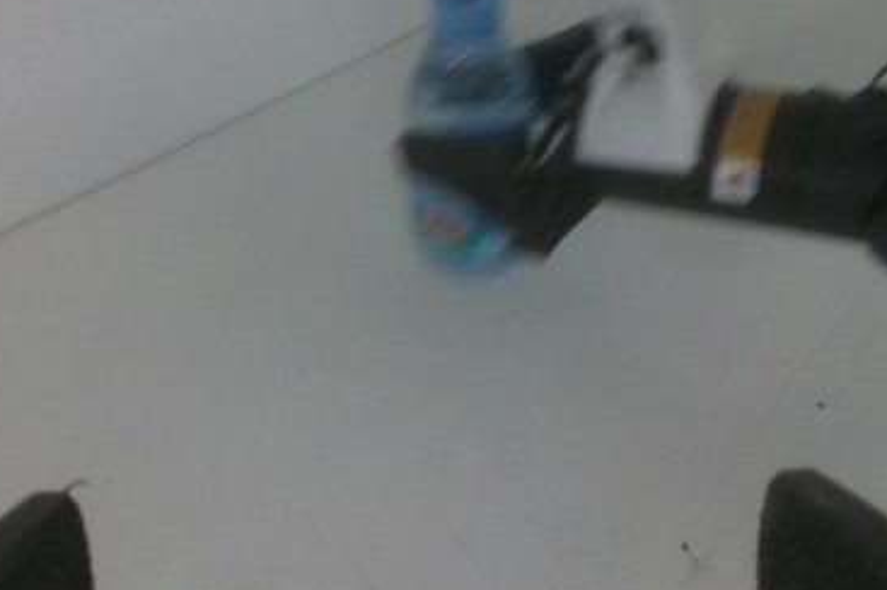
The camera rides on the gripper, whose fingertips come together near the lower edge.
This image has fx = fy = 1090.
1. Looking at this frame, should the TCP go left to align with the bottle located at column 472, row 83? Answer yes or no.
No
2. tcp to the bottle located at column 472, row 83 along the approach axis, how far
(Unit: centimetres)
Still 37.4 cm.
